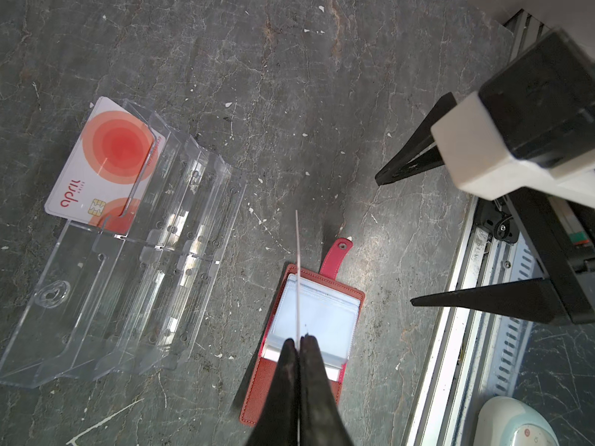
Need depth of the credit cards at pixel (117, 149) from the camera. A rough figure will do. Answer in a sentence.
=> The camera is separated from the credit cards at pixel (117, 149) by 198 mm.
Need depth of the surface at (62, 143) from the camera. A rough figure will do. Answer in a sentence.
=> The camera is separated from the surface at (62, 143) by 276 mm.
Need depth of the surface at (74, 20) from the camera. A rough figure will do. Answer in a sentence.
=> The camera is separated from the surface at (74, 20) by 293 mm.
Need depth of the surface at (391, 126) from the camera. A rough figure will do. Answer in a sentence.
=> The camera is separated from the surface at (391, 126) by 361 mm.
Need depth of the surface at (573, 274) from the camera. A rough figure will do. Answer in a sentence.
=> The camera is separated from the surface at (573, 274) by 121 mm.
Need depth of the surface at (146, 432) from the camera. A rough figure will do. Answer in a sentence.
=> The camera is separated from the surface at (146, 432) by 260 mm.
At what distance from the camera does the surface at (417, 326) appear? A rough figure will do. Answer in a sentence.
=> Looking through the camera, the surface at (417, 326) is about 330 mm away.
